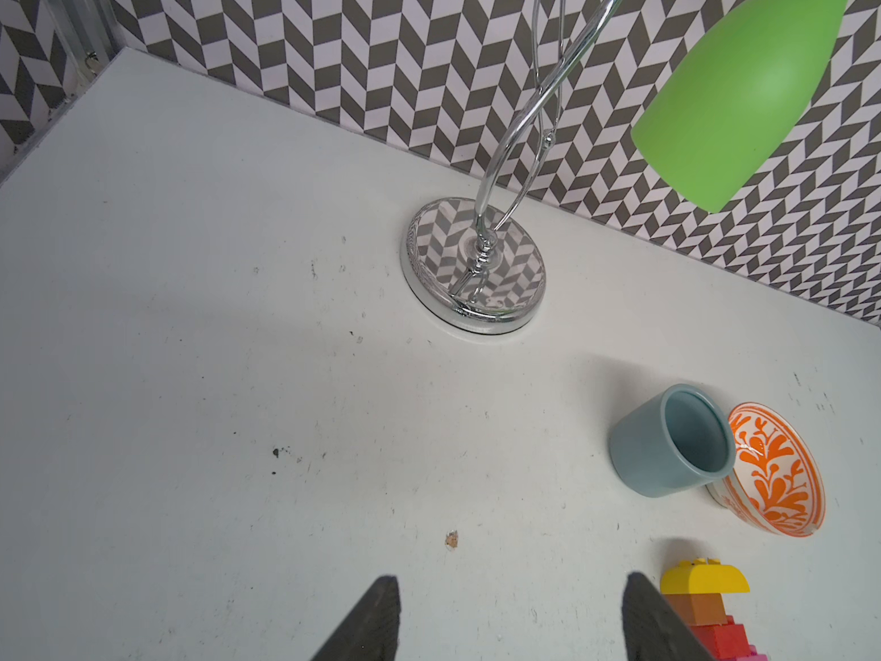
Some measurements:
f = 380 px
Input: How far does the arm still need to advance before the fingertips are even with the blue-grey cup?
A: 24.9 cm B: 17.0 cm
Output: B
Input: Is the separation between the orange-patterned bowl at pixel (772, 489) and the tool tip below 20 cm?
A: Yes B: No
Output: B
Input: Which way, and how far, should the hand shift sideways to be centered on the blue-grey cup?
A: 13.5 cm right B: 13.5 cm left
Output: A
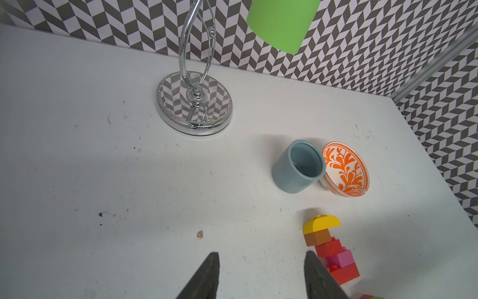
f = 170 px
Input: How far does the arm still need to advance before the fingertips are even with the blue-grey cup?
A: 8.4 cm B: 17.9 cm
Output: B
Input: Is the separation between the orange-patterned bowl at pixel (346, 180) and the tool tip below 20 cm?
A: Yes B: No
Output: B
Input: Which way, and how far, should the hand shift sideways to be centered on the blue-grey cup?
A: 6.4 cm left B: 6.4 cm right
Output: B
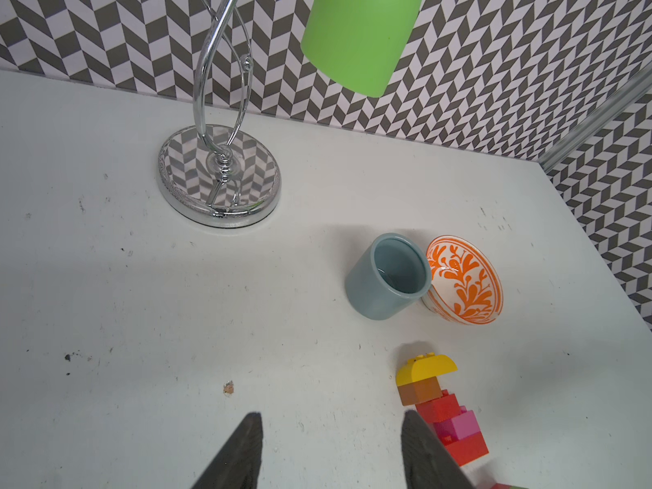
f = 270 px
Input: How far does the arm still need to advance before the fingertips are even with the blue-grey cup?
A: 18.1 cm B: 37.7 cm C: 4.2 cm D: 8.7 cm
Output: A
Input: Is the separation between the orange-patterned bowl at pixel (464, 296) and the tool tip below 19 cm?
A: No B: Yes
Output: A
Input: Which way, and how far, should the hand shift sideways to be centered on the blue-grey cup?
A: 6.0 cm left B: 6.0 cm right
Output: B
